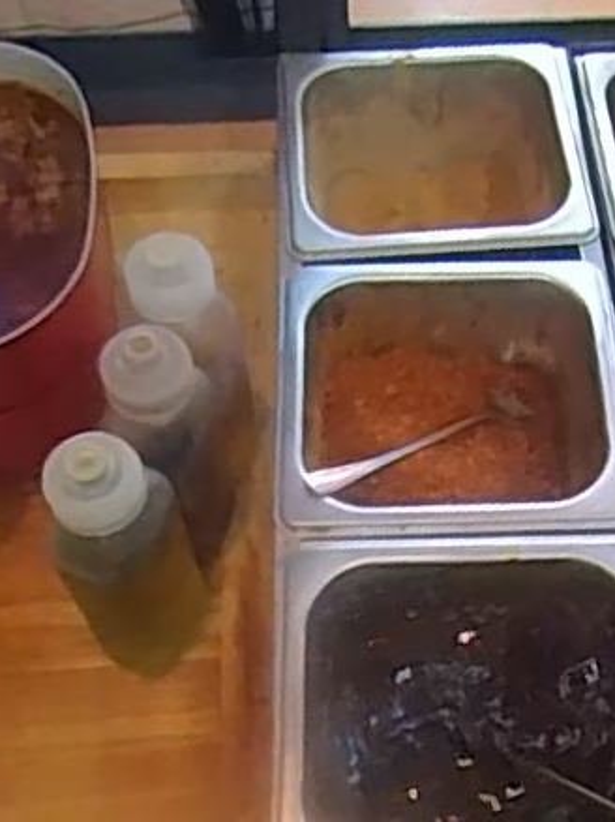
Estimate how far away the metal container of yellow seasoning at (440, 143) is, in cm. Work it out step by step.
Edges: (281, 153), (583, 153)
Physical size ≈ 18.8 cm
Apparent size = 583 - 281 = 302 px
Focal length ≈ 1130 px
Distance = focal length × physical size / apparent size = 1130 × 18.8 / 302 = 70.3 cm
